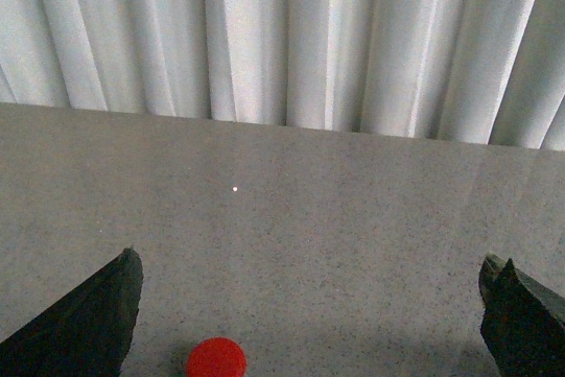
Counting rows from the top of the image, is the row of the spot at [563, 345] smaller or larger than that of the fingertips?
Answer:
larger
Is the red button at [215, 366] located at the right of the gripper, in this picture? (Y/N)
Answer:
N
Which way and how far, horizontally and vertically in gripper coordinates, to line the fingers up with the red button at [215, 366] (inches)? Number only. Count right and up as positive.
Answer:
[-2, -7]
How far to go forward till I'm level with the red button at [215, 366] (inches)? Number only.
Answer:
4
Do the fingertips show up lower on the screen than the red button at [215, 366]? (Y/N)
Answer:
N
